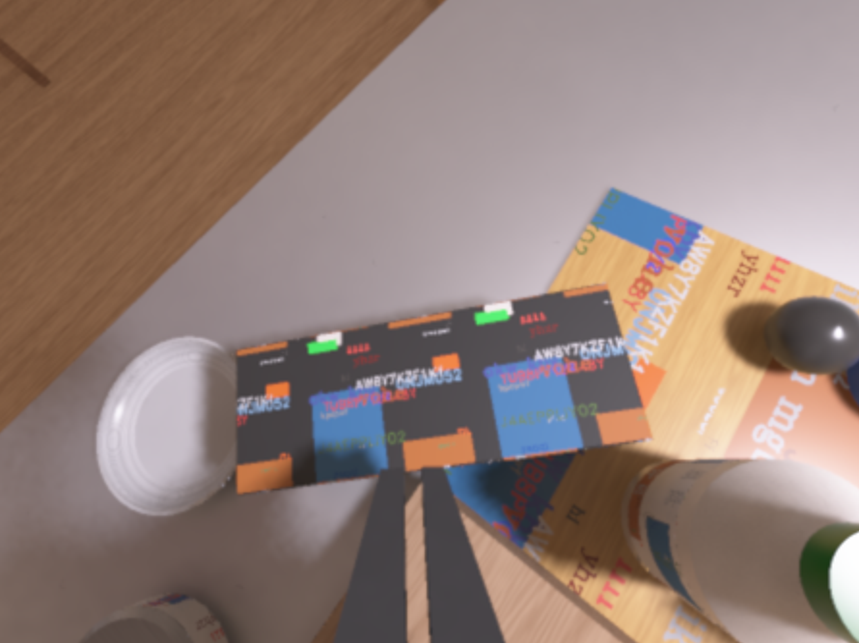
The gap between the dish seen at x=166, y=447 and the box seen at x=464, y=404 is 1.2 inches.
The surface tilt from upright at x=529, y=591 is 90°.
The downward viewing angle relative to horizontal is 72°.
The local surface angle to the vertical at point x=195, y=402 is 90°.
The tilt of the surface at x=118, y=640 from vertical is 90°.
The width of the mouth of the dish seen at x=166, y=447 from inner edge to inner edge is 4.1 inches.
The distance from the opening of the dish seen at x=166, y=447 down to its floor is 0.6 inches.
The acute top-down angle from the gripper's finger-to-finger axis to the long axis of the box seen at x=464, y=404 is 5°.
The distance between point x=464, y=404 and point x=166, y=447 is 8.6 inches.
